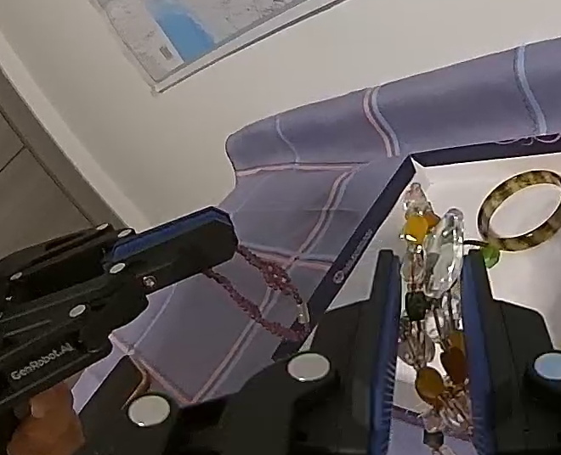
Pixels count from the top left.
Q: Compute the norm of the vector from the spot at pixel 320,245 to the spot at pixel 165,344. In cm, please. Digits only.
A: 19.1
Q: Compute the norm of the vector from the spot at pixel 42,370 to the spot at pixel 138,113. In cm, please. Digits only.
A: 89.7
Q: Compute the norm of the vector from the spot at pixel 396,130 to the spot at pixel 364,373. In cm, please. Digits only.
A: 43.4
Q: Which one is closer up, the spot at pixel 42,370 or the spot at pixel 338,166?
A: spot at pixel 42,370
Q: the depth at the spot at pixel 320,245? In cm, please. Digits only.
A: 43.5
